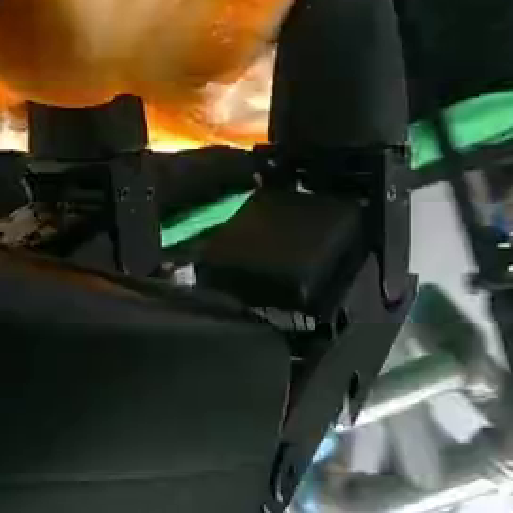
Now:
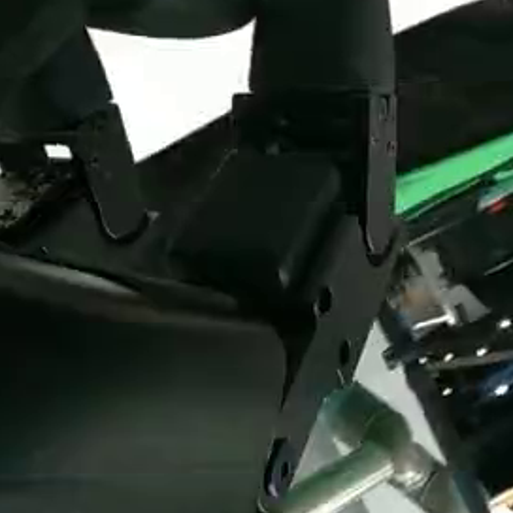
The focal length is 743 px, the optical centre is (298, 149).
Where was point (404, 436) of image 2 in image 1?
[478, 349]
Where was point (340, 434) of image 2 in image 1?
[415, 337]
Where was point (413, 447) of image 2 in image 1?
[486, 361]
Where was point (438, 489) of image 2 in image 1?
[506, 405]
